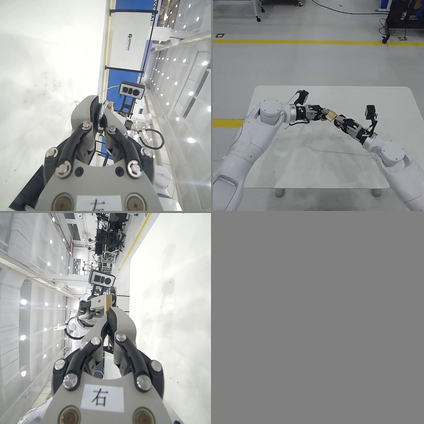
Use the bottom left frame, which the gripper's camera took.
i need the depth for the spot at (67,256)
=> 615.2 cm
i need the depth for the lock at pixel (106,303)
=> 13.9 cm
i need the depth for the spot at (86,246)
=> 612.6 cm
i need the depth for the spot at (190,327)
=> 21.1 cm
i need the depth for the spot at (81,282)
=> 501.0 cm
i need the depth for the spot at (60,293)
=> 615.5 cm
